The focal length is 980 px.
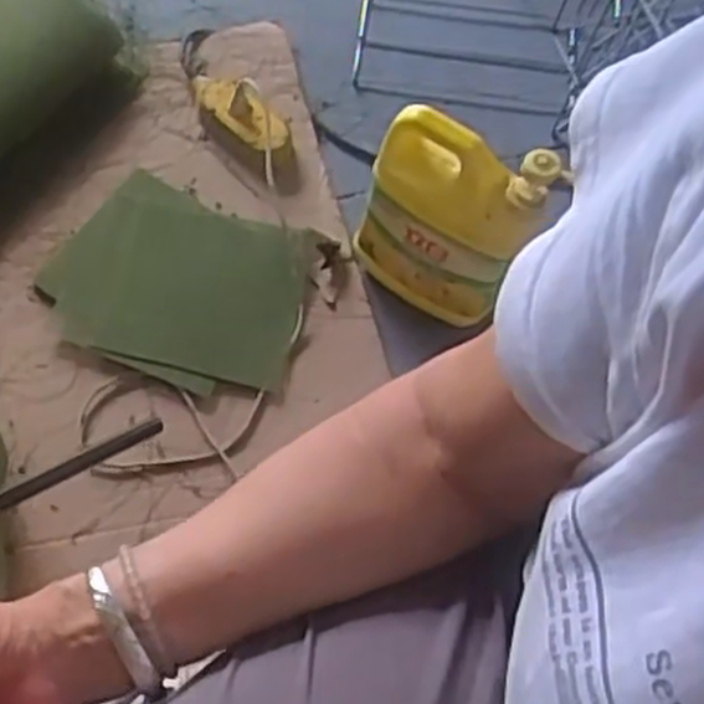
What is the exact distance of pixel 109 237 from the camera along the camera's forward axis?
0.960 m

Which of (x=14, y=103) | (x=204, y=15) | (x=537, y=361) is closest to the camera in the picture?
(x=537, y=361)

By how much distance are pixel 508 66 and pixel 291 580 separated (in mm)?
850

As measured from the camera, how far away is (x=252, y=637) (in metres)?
0.463

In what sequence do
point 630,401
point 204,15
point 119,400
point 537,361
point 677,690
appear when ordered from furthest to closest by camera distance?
point 204,15
point 119,400
point 537,361
point 630,401
point 677,690

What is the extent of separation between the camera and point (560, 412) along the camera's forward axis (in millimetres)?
370

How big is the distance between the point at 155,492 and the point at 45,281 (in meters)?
0.238

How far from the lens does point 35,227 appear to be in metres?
0.975

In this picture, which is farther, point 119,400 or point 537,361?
point 119,400

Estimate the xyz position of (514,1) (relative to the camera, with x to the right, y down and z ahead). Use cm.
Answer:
(18.4, -40.6, 116.3)

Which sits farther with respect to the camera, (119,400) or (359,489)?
(119,400)

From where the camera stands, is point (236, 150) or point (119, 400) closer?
point (119, 400)

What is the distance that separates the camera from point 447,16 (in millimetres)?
1152

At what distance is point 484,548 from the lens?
1.562 ft

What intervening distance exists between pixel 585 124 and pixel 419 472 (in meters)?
0.166

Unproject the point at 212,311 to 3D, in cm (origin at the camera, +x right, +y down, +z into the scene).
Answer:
(-13.7, -4.0, 95.2)

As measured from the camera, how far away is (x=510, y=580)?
47.3 centimetres

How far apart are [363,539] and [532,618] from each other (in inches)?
4.02

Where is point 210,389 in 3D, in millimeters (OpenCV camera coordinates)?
(-134, 35, 921)

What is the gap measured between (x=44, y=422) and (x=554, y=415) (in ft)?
2.073

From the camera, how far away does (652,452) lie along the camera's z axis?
1.003 ft

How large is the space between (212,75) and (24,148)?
8.87 inches

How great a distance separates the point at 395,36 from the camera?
3.756ft
